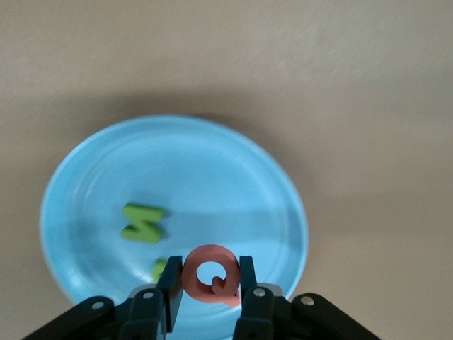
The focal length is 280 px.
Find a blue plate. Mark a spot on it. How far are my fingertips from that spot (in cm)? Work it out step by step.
Where the fingertips would meet: pixel (210, 270), depth: about 16.4 cm
Blue plate: pixel (225, 195), depth: about 21.3 cm
Forward = object depth - fingertip depth = 21.3 - 16.4 = 4.9 cm
Right of the fingertips: about 0.9 cm
Down from the fingertips: about -4.1 cm
Straight-line distance = sqrt(forward^2 + right^2 + down^2) = sqrt(4.9^2 + 0.9^2 + (-4.1)^2) = 6.5 cm
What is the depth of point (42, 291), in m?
0.250
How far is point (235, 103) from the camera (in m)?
0.196
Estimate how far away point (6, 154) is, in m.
0.211
